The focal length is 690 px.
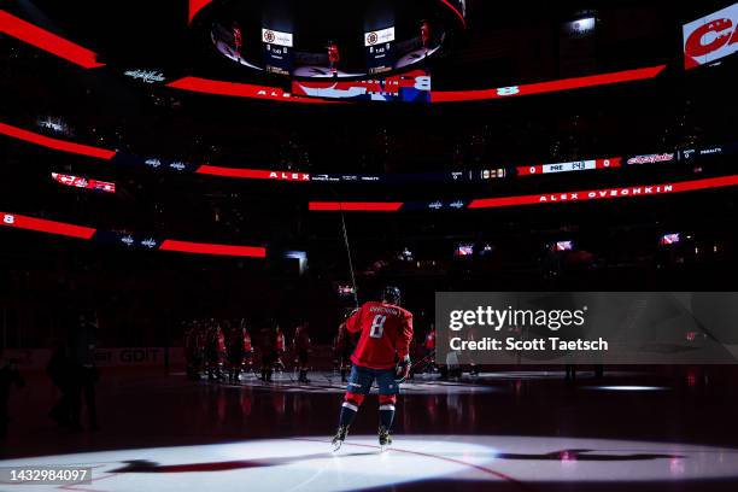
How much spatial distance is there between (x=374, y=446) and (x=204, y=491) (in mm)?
2935

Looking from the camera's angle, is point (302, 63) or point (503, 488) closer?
point (503, 488)

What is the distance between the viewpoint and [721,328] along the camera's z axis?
23.9 metres

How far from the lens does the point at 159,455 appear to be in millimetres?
7672

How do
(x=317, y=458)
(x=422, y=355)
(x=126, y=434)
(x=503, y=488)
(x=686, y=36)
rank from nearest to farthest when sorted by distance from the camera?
(x=503, y=488) < (x=317, y=458) < (x=126, y=434) < (x=422, y=355) < (x=686, y=36)

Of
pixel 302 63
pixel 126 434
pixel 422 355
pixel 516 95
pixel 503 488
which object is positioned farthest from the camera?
pixel 516 95

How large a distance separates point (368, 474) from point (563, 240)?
36259 mm

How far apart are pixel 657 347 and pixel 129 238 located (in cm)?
2615

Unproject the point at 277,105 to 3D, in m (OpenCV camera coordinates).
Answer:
(-6.07, -9.37, 46.34)

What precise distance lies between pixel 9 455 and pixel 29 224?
2787 centimetres

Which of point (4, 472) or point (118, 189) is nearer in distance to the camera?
point (4, 472)

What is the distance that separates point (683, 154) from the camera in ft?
126

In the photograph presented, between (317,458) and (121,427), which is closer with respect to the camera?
(317,458)

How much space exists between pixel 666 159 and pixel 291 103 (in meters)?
23.3

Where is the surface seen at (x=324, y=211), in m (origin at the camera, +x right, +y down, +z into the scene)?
(-2.98, -2.33, 47.03)

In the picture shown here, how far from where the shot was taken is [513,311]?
87.8 feet

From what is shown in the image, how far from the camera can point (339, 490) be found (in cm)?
570

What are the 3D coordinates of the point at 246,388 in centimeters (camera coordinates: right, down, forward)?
(-319, 373, 1811)

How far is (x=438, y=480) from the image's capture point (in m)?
6.14

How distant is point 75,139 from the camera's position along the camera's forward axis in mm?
37781

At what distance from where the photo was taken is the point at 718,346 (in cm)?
2409

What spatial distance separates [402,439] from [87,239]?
30.6 metres

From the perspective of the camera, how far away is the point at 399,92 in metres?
39.0
